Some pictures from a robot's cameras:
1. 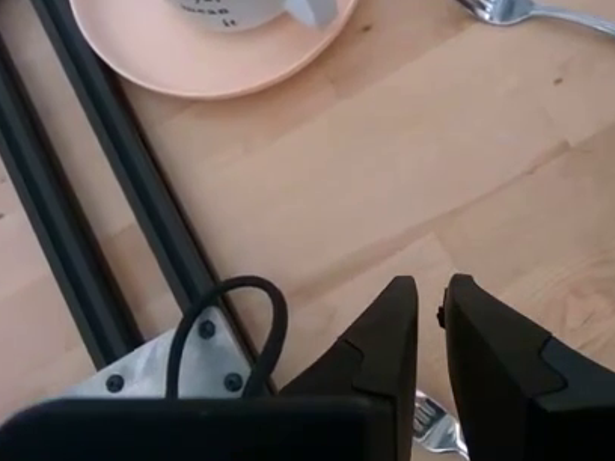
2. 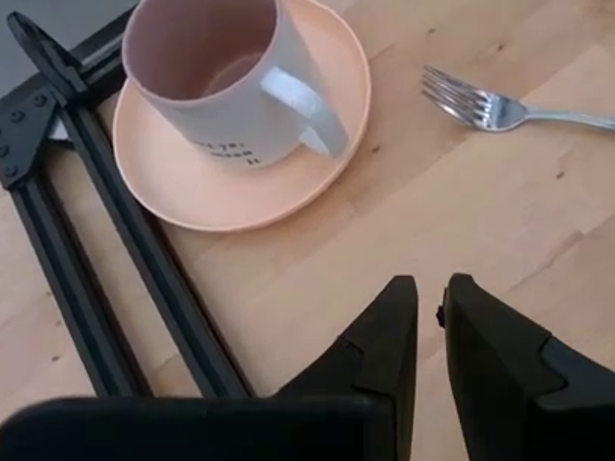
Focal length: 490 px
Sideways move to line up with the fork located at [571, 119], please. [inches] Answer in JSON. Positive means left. {"left_in": -4.4}
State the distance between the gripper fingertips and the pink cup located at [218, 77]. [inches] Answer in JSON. {"estimate_in": 11.4}
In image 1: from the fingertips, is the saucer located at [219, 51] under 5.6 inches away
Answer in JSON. {"estimate": false}
